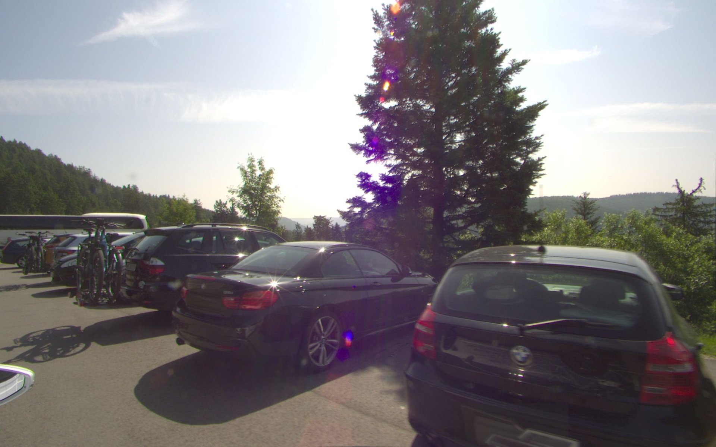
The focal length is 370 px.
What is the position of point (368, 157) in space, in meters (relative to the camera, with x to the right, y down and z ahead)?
(0.37, -2.56, 13.32)

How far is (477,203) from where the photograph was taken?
11176 mm

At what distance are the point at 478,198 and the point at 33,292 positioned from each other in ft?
43.2

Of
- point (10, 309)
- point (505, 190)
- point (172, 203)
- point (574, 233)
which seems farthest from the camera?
point (172, 203)

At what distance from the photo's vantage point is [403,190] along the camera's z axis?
37.2 ft

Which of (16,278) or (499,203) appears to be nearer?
(499,203)

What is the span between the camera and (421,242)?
11.0 m

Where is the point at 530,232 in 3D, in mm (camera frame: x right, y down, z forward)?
(5083, 60, 10826)

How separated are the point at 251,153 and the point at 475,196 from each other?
8.75 meters

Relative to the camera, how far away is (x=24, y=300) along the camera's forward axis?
835 cm

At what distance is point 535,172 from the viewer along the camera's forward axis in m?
10.6

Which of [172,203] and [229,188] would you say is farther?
[172,203]

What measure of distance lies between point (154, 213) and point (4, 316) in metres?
23.1

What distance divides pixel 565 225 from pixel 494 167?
410 inches

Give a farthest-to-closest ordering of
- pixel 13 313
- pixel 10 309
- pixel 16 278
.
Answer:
pixel 16 278 > pixel 10 309 > pixel 13 313

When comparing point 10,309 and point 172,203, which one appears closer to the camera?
point 10,309

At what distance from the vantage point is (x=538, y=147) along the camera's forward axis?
1043 centimetres

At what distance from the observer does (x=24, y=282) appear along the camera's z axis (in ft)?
38.0

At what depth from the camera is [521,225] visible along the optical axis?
403 inches

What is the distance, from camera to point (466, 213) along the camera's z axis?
12605 mm

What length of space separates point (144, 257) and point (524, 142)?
9.68 m

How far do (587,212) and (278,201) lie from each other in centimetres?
1911

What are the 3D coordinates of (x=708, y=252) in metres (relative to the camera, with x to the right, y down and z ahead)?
(15.03, 0.92, 15.73)
